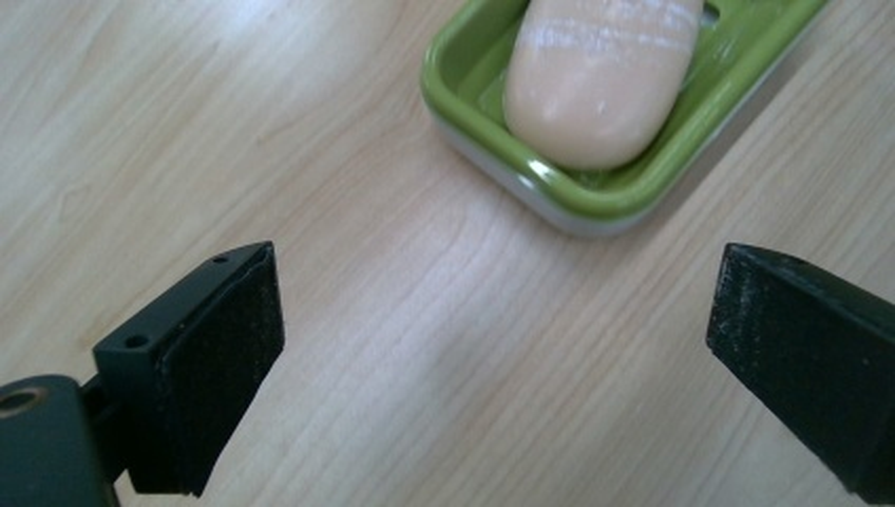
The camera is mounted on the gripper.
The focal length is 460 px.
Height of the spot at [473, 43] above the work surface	1 in
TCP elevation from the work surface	2 in
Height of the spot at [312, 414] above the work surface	0 in
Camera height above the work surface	7 in
